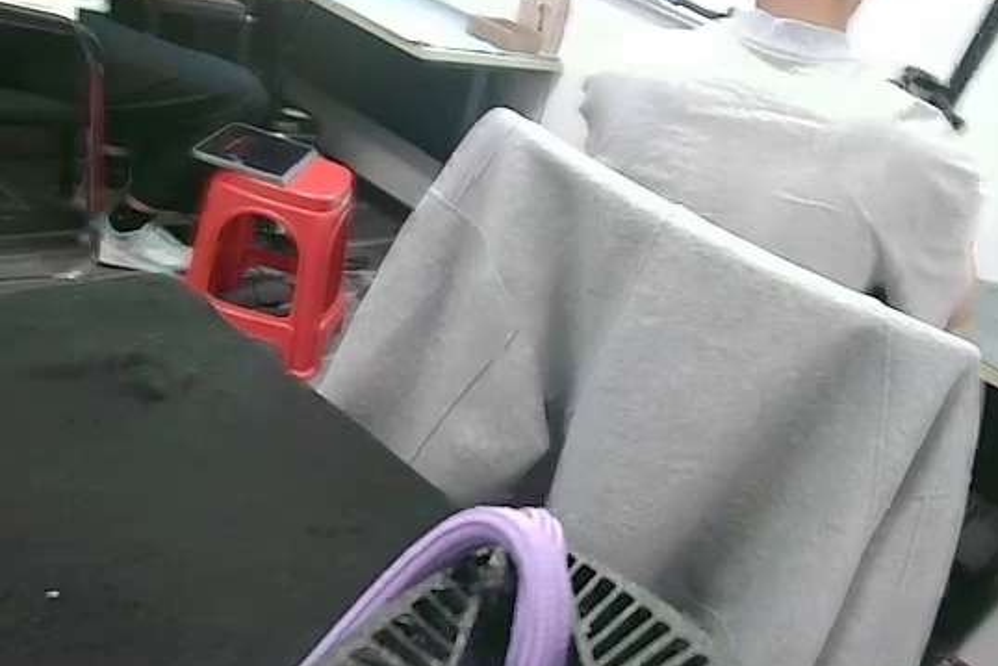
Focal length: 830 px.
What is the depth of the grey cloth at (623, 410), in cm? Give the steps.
Physical span ≈ 57.5 cm
Endpoints: (376, 285), (947, 574)
Span in pixels = sqrt((947 - 376)^2 + (574 - 285)^2) = 640 px
Depth = focal length * physical span / span in pixels = 830 * 57.5 / 640 = 74.6 cm
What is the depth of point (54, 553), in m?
0.487
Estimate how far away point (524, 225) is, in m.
0.735
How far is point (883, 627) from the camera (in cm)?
70.0
